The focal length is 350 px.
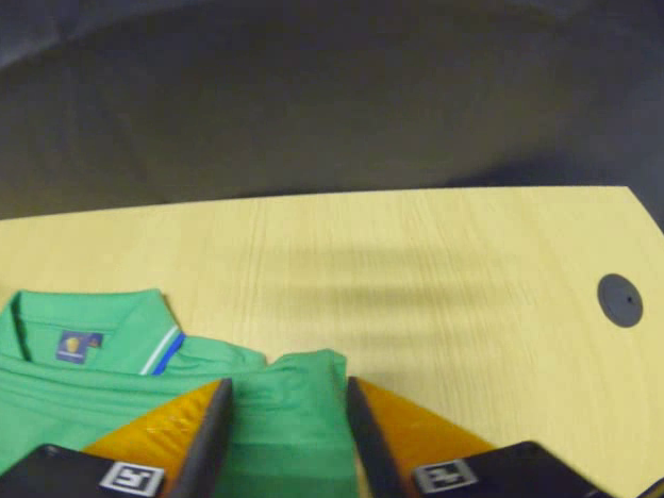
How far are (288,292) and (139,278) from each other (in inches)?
4.50

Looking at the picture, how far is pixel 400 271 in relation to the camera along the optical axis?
0.232 m

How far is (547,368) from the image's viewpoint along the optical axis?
0.576ft

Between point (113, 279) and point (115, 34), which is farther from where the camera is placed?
point (113, 279)

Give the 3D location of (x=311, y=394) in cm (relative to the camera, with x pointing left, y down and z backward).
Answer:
(0.8, 8.5, -16.2)

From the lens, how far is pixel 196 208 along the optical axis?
0.277m

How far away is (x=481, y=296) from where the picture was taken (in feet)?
0.713

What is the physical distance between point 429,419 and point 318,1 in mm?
233

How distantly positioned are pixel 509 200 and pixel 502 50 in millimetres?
155

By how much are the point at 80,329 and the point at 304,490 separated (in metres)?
0.190

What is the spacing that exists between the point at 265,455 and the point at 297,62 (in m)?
0.251

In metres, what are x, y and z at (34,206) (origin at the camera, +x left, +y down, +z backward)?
(0.305, -0.048, -0.252)

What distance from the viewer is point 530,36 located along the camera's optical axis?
0.528ft

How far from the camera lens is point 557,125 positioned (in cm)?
23.0

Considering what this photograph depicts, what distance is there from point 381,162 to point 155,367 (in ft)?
0.764

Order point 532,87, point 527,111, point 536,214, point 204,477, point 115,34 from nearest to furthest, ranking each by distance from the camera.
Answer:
point 204,477, point 115,34, point 532,87, point 527,111, point 536,214

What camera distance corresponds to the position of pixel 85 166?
0.734 ft

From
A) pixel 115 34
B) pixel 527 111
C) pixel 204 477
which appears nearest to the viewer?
pixel 204 477

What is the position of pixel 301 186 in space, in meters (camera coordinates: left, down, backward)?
(0.025, -0.059, -0.280)

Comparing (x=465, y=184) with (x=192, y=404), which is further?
(x=465, y=184)

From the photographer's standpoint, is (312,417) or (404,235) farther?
(404,235)

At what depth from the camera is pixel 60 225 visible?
0.850ft

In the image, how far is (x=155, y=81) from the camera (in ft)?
0.575
